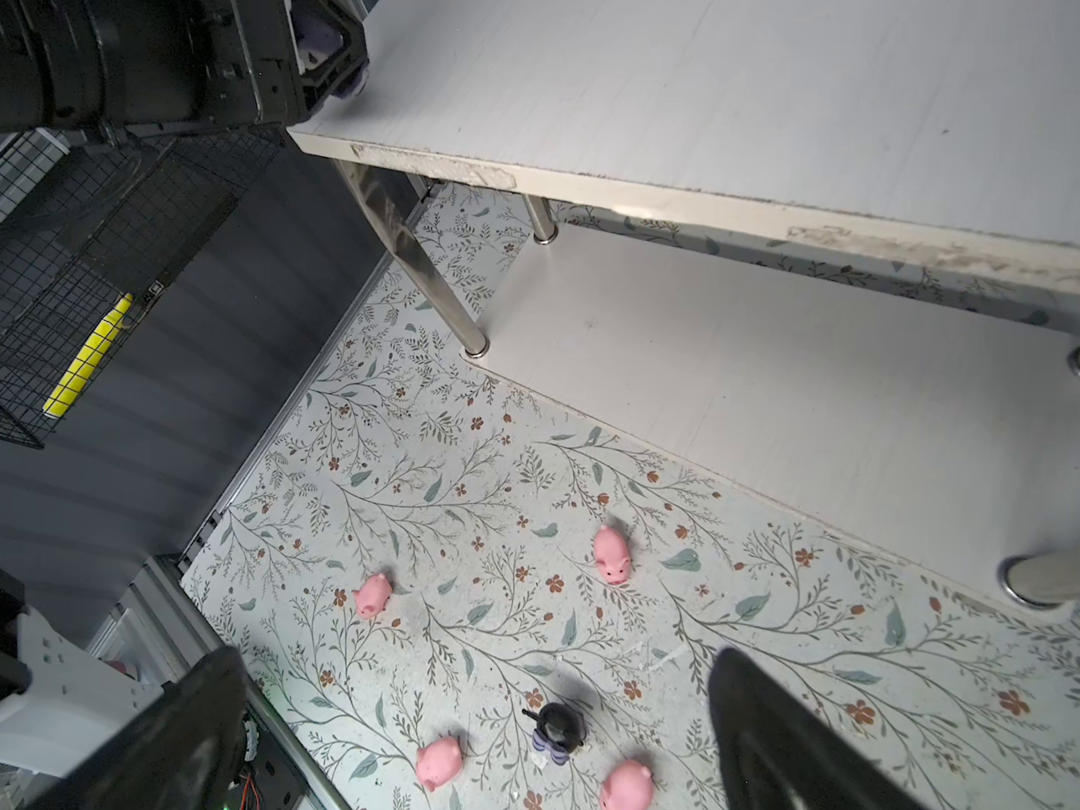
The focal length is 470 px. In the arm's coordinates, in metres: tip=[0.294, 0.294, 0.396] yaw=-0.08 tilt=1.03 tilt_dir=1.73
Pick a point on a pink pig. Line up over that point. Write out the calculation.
Pink pig: at (629, 788)
Going straight down, the gripper lands at: (635, 686)
Offset right in the image ≈ -0.013 m
Offset up in the image ≈ -0.064 m
Image right, in the arm's axes = (cos(yaw), sin(yaw)) = (cos(-0.08), sin(-0.08)) = (0.997, -0.080)
Image up, in the arm's axes = (-sin(yaw), cos(yaw)) = (0.080, 0.997)
Move = offset right · image right + offset up · image up = -0.013 · (0.997, -0.080) + (-0.064) · (0.080, 0.997) = (-0.018, -0.063) m
Target = tip + move = (0.294, 0.294) + (-0.018, -0.063) = (0.276, 0.231) m
Length of the move = √((-0.018)² + (-0.063)²) = 0.066 m
Lined up before moving (within 0.02 m)? 0.066 ≥ 0.02, so no
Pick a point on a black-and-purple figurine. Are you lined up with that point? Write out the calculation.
Black-and-purple figurine: at (559, 733)
Going straight down, the gripper lands at: (635, 686)
Offset right in the image ≈ -0.060 m
Offset up in the image ≈ -0.030 m
Image right, in the arm's axes = (cos(yaw), sin(yaw)) = (cos(-0.08), sin(-0.08)) = (0.997, -0.080)
Image up, in the arm's axes = (-sin(yaw), cos(yaw)) = (0.080, 0.997)
Move = offset right · image right + offset up · image up = -0.060 · (0.997, -0.080) + (-0.030) · (0.080, 0.997) = (-0.062, -0.025) m
Target = tip + move = (0.294, 0.294) + (-0.062, -0.025) = (0.232, 0.269) m
Length of the move = √((-0.062)² + (-0.025)²) = 0.067 m
Lined up (within 0.02 m)? 0.067 ≥ 0.02, so no
